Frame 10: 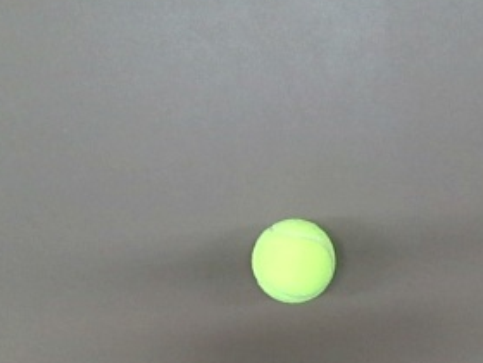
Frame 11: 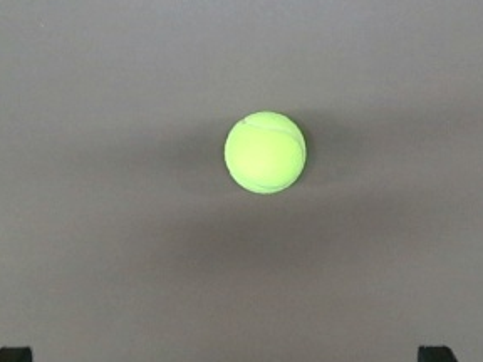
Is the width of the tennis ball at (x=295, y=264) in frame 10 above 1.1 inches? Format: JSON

{"value": true}

